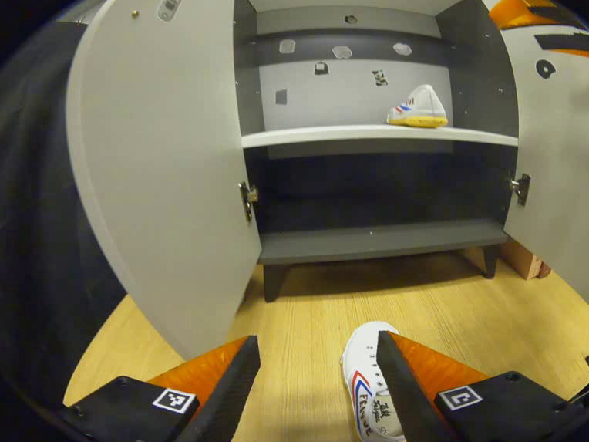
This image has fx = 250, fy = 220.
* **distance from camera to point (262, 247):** 41.1 cm
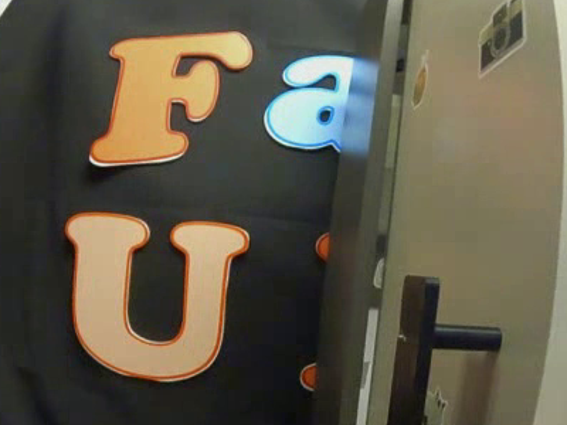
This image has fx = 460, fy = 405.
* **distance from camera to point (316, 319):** 74.1 cm
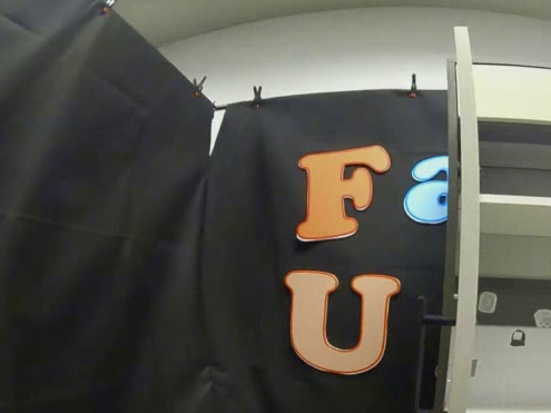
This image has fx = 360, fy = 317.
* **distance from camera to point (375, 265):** 88.7 cm
